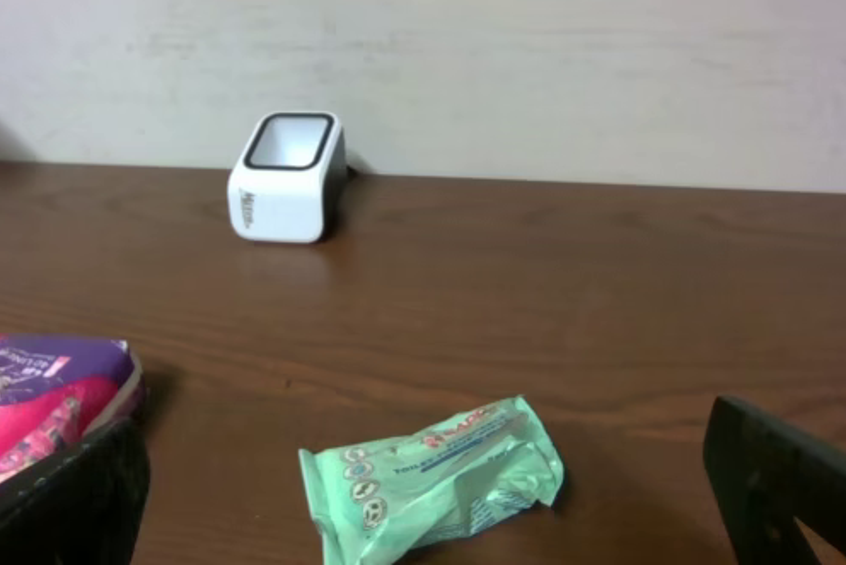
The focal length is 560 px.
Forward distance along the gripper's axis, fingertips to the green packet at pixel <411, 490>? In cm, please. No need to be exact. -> 11 cm
